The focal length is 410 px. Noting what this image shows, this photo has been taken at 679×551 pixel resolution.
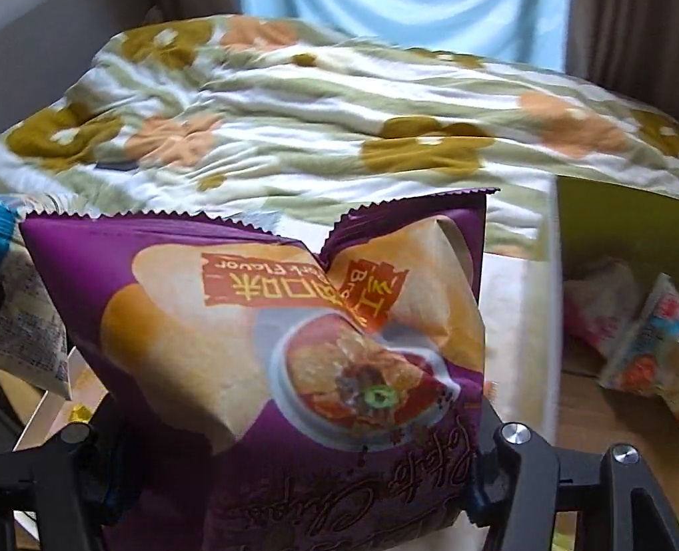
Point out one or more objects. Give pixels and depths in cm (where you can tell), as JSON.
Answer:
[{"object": "purple potato chip bag", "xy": [291, 325], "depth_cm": 7.8}, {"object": "open yellow-green box", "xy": [644, 226]}]

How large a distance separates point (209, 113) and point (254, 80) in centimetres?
14.8

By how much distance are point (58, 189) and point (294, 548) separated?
958mm

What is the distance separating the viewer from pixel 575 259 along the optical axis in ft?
1.13

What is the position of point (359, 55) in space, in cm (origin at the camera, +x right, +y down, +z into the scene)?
(6.8, -59.8, 101.2)

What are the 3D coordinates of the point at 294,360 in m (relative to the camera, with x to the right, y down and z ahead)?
(-0.008, 0.016, 0.074)

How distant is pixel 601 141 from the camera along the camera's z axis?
2.522 ft

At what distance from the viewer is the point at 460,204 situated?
0.345 feet

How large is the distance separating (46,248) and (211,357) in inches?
1.62

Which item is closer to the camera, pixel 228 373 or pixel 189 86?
pixel 228 373

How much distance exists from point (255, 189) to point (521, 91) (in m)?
0.68

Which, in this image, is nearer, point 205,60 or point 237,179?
point 237,179

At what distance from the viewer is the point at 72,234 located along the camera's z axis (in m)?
0.07

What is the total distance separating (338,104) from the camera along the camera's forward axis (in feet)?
2.92

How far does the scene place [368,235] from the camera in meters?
0.10

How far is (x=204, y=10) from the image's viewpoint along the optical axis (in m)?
1.23

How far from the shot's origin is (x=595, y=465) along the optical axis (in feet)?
0.24

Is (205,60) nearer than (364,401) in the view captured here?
No
